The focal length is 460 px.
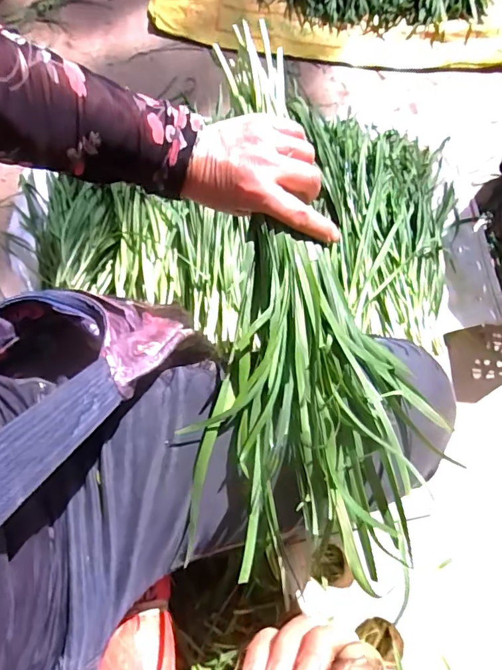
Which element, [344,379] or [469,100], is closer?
[344,379]

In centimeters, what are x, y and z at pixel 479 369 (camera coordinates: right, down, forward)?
(37.9, 5.7, 76.1)

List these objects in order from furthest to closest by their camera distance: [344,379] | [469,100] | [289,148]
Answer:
[469,100] > [289,148] > [344,379]

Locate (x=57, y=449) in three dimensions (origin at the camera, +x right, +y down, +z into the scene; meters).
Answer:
(-0.100, 0.059, 0.237)

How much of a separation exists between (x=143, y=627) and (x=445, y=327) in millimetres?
611

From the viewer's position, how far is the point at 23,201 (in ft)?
2.792

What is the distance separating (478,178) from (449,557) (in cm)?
72.7

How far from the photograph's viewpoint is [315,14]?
41.33 inches

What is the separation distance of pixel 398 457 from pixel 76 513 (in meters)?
0.227

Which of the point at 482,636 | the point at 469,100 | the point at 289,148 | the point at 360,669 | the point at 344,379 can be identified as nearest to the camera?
the point at 360,669

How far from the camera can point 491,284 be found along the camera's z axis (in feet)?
2.556

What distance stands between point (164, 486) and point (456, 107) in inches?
38.54

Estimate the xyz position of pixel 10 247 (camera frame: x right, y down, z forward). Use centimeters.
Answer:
(-43.0, -15.6, 81.9)

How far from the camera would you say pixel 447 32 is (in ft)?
3.372

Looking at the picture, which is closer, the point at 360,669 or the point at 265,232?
the point at 360,669

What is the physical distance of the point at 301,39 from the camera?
1026 millimetres

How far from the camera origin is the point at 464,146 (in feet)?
3.004

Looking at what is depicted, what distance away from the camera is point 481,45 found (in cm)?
102.3

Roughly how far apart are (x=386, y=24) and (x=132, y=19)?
57.0 centimetres

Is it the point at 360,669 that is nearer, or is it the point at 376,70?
the point at 360,669

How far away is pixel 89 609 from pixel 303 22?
1182mm

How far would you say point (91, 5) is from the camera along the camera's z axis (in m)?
1.032

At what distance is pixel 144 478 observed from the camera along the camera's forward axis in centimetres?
34.6
